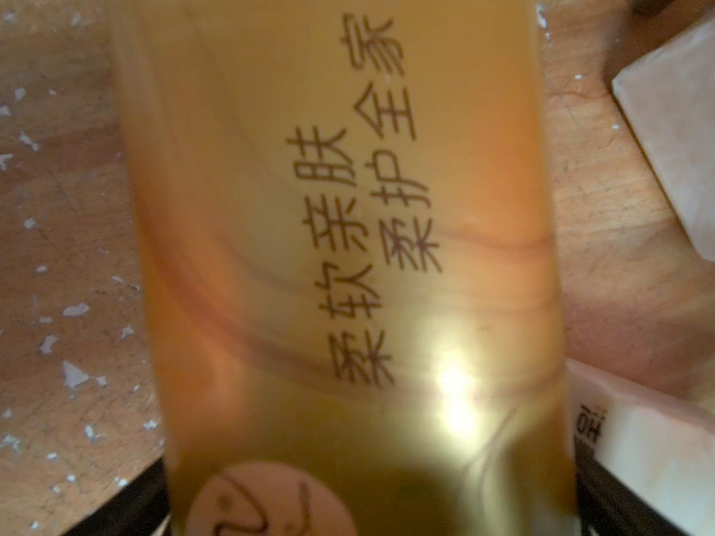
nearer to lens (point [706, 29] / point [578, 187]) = Point [706, 29].
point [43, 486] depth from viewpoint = 4.8 inches.
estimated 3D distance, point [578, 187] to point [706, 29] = 2.3 inches.
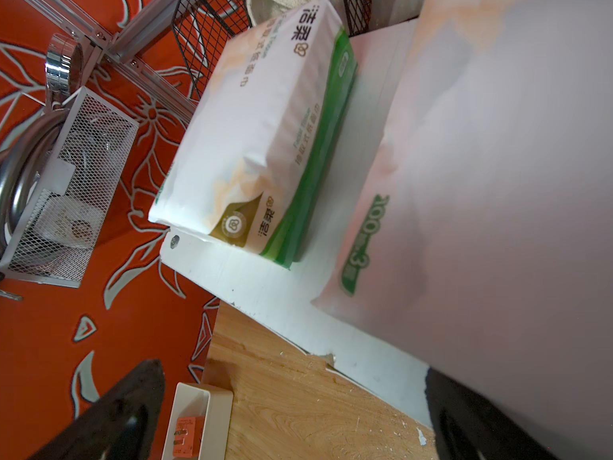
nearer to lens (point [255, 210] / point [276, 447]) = Point [255, 210].
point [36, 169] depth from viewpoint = 12.2 inches.
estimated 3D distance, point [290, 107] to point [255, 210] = 2.1 inches.
